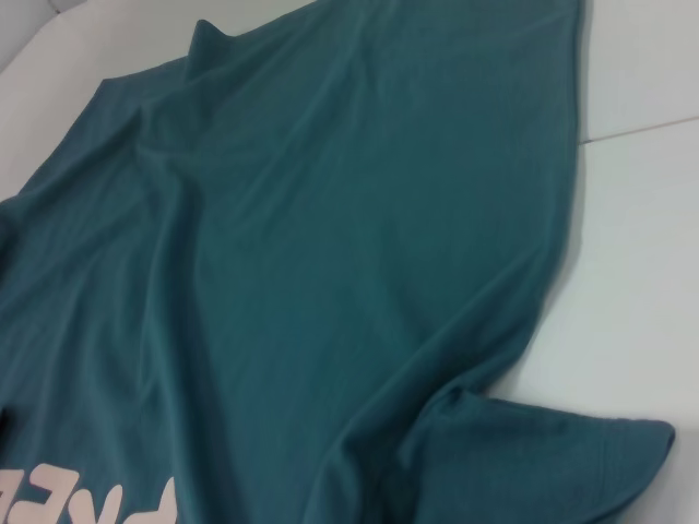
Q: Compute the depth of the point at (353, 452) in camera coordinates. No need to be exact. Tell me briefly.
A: The depth is 251 mm.
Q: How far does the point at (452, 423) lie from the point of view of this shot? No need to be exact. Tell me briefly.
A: Approximately 245 mm.
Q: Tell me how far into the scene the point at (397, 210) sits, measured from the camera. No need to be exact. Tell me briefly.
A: Depth: 355 mm.
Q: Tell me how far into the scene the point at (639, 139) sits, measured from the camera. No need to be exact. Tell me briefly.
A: 309 mm, roughly.
